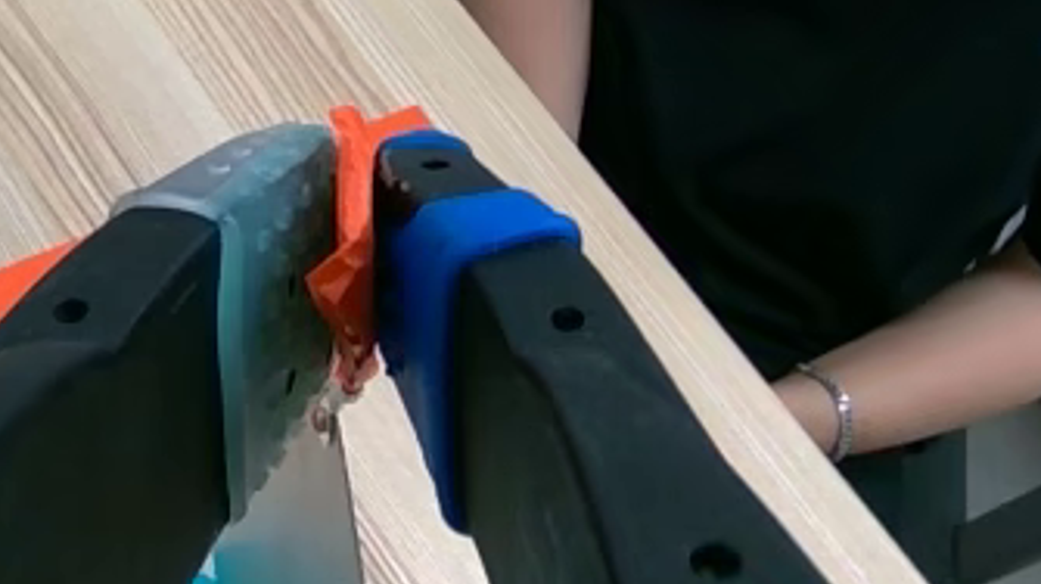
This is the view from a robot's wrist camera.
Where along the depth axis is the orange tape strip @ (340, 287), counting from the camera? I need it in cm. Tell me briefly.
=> Depth: 11.8 cm.
